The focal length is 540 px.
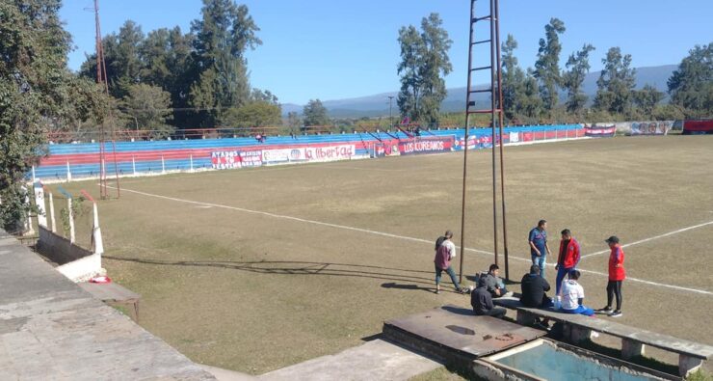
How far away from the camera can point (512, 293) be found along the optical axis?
11.5 meters

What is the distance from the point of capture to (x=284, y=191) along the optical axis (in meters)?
32.7

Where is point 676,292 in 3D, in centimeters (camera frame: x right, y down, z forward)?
(703, 224, 1195)

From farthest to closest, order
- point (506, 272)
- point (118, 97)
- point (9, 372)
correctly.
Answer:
point (118, 97), point (506, 272), point (9, 372)

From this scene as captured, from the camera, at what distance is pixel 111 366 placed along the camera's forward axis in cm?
583

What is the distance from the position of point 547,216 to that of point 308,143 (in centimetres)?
4094

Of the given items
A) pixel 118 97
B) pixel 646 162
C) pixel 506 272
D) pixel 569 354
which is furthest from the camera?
pixel 118 97

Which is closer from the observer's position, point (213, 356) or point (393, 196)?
point (213, 356)

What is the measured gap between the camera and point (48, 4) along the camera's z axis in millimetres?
17219

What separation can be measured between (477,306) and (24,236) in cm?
1855

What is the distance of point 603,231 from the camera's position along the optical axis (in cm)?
1856

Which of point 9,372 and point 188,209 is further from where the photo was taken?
point 188,209

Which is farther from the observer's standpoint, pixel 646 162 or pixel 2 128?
pixel 646 162

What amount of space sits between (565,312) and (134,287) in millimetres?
10269

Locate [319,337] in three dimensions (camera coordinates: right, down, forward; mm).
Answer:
(-695, 2744, 10195)

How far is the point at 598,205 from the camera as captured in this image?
78.1ft

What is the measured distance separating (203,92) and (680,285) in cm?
7237

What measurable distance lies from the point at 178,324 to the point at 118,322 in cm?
418

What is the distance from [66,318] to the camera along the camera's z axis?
7379 mm

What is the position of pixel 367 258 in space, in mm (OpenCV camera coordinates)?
(323, 1993, 15852)

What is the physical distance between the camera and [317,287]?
13.3m

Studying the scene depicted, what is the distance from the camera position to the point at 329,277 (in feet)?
46.4

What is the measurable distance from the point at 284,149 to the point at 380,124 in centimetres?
2565
